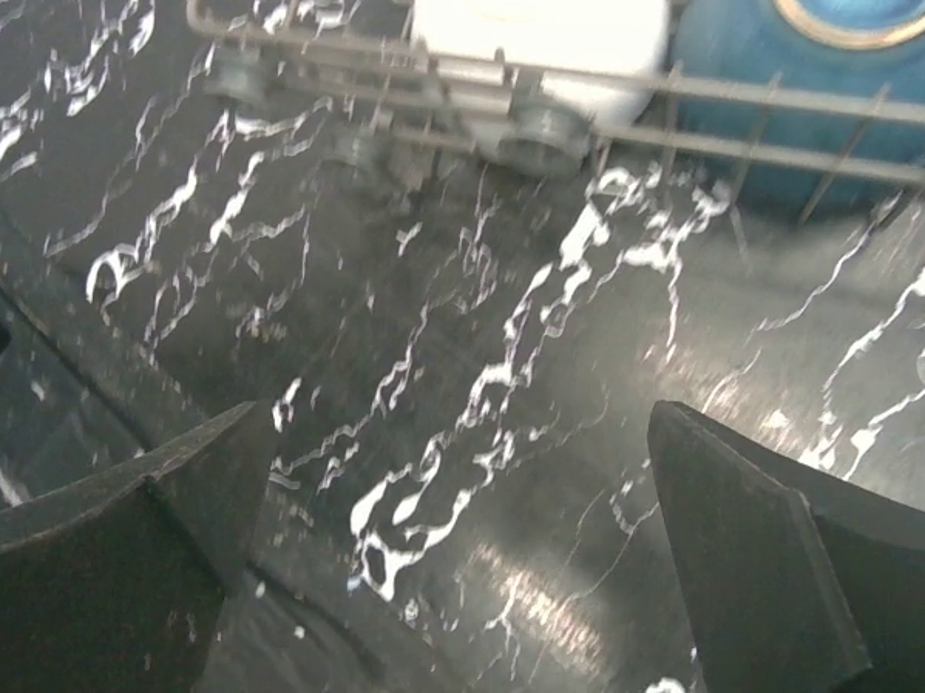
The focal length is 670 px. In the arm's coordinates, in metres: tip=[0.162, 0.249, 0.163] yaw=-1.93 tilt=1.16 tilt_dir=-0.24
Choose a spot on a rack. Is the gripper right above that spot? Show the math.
Rack: pixel (288, 51)
Spot straight below the gripper: (537, 459)
Gap right in the picture: about -0.075 m
Gap up in the picture: about 0.148 m
Picture right, in the arm's axes = (cos(yaw), sin(yaw)) = (cos(-1.93), sin(-1.93)) = (-0.352, -0.936)
Picture up, in the arm's axes = (-sin(yaw), cos(yaw)) = (0.936, -0.352)
Move = gap right * picture right + gap up * picture up = -0.075 * (-0.352, -0.936) + 0.148 * (0.936, -0.352) = (0.165, 0.018) m
Target = tip + move = (0.162, 0.249) + (0.165, 0.018) = (0.327, 0.267) m
Length of the move = sqrt(0.165^2 + 0.018^2) = 0.166 m
Lined up (within 0.02 m)? 0.166 >= 0.02, so no
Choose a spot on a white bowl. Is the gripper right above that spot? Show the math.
White bowl: pixel (565, 10)
Spot straight below the gripper: (537, 459)
Gap right in the picture: about 0.029 m
Gap up in the picture: about 0.162 m
Picture right, in the arm's axes = (cos(yaw), sin(yaw)) = (cos(-1.93), sin(-1.93)) = (-0.352, -0.936)
Picture up, in the arm's axes = (-sin(yaw), cos(yaw)) = (0.936, -0.352)
Move = gap right * picture right + gap up * picture up = 0.029 * (-0.352, -0.936) + 0.162 * (0.936, -0.352) = (0.141, -0.084) m
Target = tip + move = (0.162, 0.249) + (0.141, -0.084) = (0.303, 0.165) m
Length of the move = sqrt(0.141^2 + (-0.084)^2) = 0.164 m
Lined up (within 0.02 m)? 0.164 >= 0.02, so no
